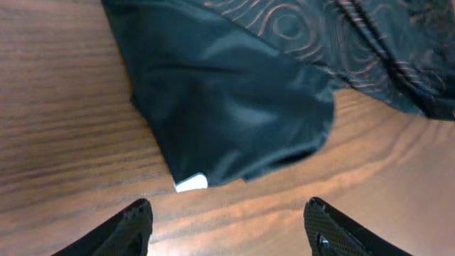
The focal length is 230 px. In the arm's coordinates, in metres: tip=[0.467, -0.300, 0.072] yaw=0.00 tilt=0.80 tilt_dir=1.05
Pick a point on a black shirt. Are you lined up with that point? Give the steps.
Black shirt: pixel (234, 107)
Where the gripper would land, going straight down: (178, 197)
Error right in the picture ~ 0.040 m
Error up in the picture ~ 0.069 m
Picture right, in the arm's axes = (cos(yaw), sin(yaw)) = (cos(0.00), sin(0.00)) = (1.000, 0.000)
Picture up, in the arm's axes = (-sin(yaw), cos(yaw)) = (0.000, 1.000)
Move = error right * picture right + error up * picture up = 0.040 * (1.000, 0.000) + 0.069 * (0.000, 1.000) = (0.040, 0.069) m
Goal = tip + move = (0.467, -0.300) + (0.040, 0.069) = (0.507, -0.231) m
Distance to move = sqrt(0.040**2 + 0.069**2) = 0.080 m
Lined up (within 0.02 m)? 0.080 >= 0.02, so no
